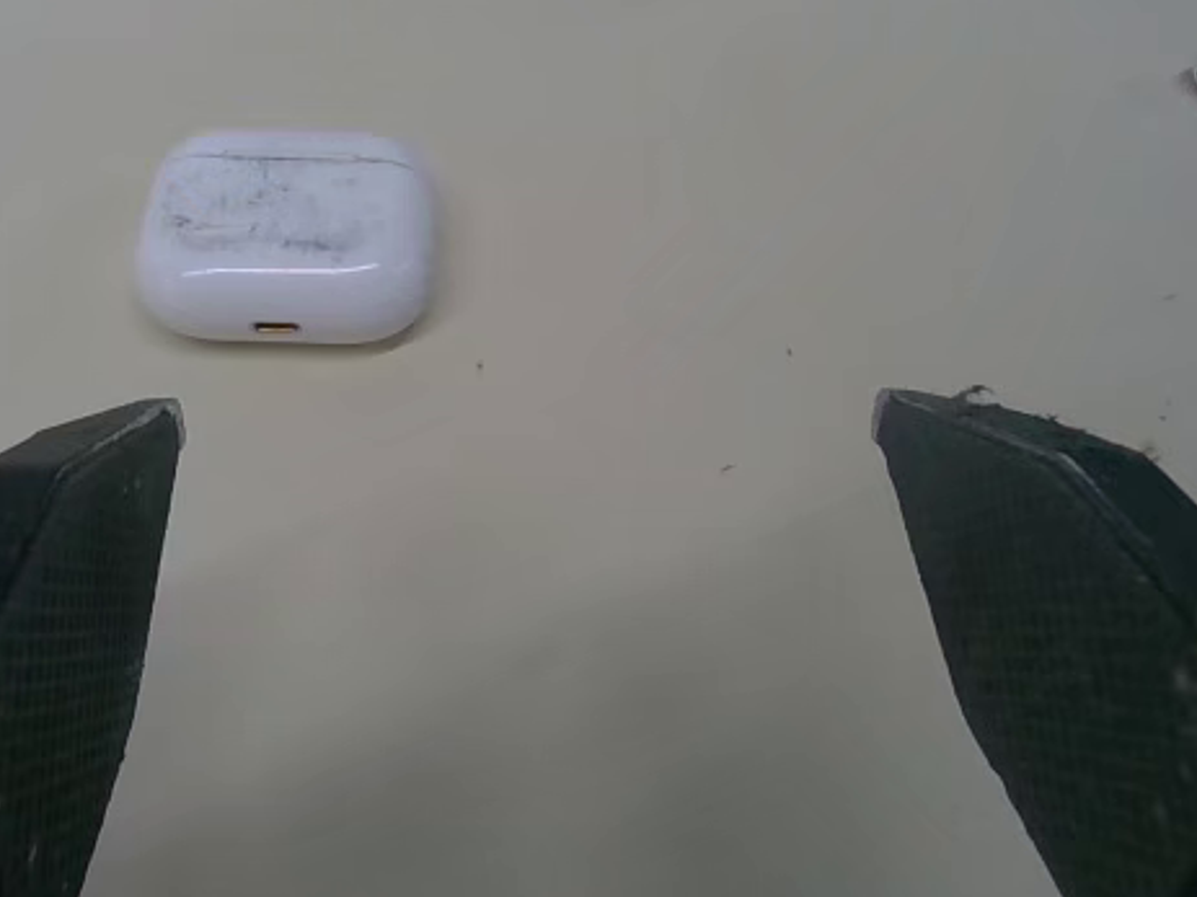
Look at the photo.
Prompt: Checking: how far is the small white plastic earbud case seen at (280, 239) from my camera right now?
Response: It's 0.162 m away.

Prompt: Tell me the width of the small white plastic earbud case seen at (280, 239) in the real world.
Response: I'd say 0.047 m.

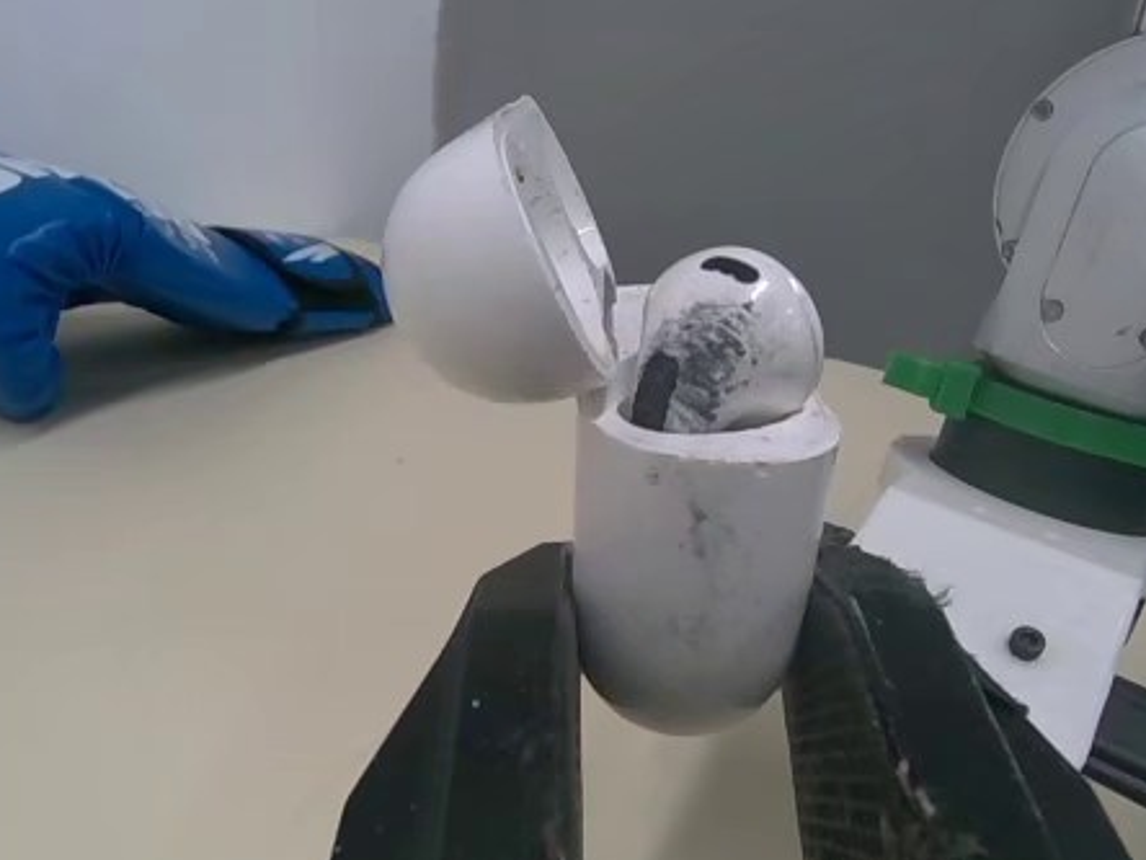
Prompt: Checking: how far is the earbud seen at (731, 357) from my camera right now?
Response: It's 0.074 m away.

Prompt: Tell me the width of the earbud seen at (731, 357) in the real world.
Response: I'd say 0.014 m.

